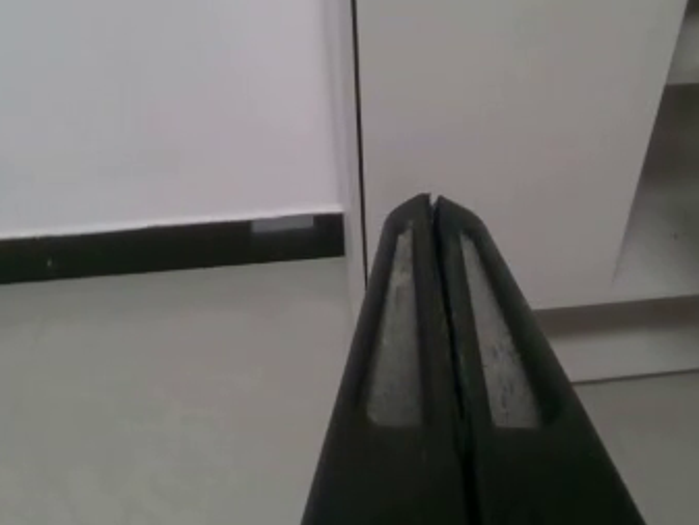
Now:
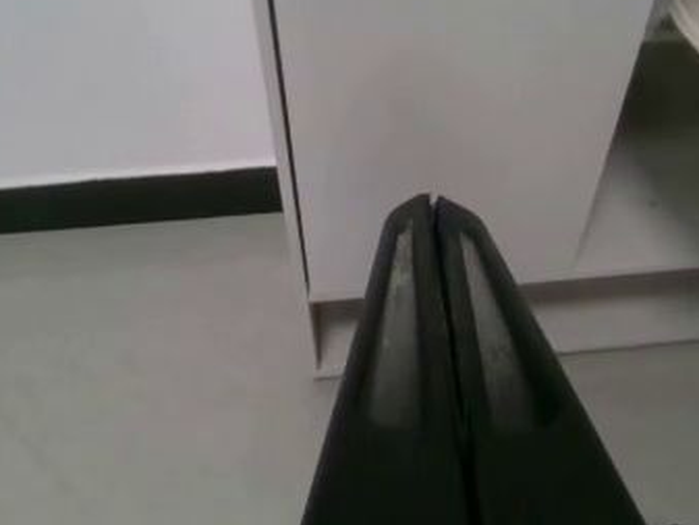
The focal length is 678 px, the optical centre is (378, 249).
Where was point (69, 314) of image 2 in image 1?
[133, 350]
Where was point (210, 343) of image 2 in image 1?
[267, 374]
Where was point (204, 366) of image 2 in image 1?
[262, 395]
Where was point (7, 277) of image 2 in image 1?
[74, 317]
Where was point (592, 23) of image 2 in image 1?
[625, 66]
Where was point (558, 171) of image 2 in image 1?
[596, 198]
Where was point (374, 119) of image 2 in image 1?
[438, 150]
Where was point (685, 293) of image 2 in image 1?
out of view
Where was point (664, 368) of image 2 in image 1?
[695, 393]
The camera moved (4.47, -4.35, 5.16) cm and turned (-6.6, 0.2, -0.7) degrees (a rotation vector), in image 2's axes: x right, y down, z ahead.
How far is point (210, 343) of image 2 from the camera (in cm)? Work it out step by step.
Match in image 1: (267, 374)
Lens distortion: small
Corrected for the turn = (267, 374) rotated by (6.6, -0.2, 0.7) degrees = (265, 293)
Shift in x = 265 - 210 = 55 px
Pixels from centre = 265 - 378 = -113 px
Depth = (focal length · move right - pixels from centre · move ahead) / shift = (678 · 4.47 - (-113) · 5.16) / 55 = (3030.66 - (-583.08)) / 55 = 3613.74 / 55 = 65.7 cm
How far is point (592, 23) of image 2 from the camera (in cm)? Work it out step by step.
Match in image 1: (625, 66)
Lens distortion: small
Corrected for the turn = (625, 66) rotated by (6.6, -0.2, 0.7) degrees = (635, -17)
Shift in x = 635 - 592 = 43 px
Pixels from centre = 635 - 378 = 257 px
Depth = (focal length · move right - pixels from centre · move ahead) / shift = (678 · 4.47 - 257 · 5.16) / 43 = (3030.66 - 1326.12) / 43 = 1704.54 / 43 = 39.6 cm
